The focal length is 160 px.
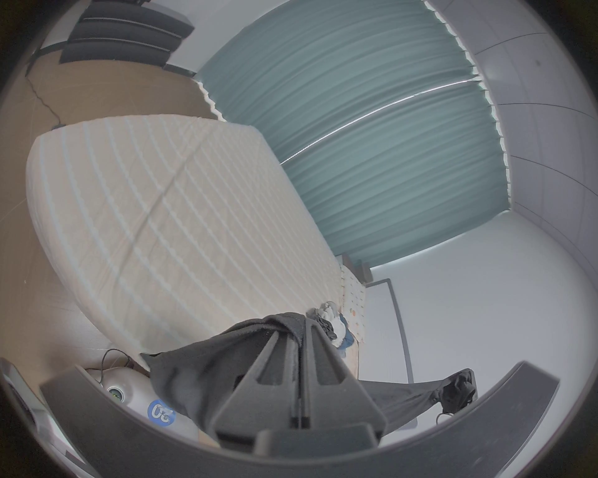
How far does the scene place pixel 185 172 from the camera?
1.614ft

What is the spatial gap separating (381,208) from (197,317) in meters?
1.86

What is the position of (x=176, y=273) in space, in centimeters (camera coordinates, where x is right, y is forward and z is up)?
(-32.7, 36.8, -9.5)

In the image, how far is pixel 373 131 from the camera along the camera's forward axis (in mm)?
1304

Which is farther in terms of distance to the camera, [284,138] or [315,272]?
[284,138]

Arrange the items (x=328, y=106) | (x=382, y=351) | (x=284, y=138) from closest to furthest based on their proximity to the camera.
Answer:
(x=382, y=351), (x=328, y=106), (x=284, y=138)

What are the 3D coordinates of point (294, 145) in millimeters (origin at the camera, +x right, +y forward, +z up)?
(-40, 1546, 976)

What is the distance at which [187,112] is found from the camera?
1134 mm

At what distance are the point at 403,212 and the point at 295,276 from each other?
59.39 inches

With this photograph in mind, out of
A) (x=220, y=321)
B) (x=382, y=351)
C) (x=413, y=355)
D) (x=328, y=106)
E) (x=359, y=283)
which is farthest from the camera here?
(x=359, y=283)

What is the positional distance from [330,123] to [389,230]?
1348mm

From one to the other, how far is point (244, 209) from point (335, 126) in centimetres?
130.7

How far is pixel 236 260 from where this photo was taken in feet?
1.89

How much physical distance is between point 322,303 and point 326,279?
247 millimetres

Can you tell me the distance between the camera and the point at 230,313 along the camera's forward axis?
46.3cm

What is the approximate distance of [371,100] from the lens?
1.16m

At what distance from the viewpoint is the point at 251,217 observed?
0.75 m

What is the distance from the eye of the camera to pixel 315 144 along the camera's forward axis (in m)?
1.50

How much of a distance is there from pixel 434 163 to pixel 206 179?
6.582ft

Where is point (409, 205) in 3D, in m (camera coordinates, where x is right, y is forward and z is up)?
(1.246, 1.572, 0.367)

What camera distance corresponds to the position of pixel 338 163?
60.92 inches

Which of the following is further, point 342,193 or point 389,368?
point 342,193

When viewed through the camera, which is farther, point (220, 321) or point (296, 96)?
point (296, 96)
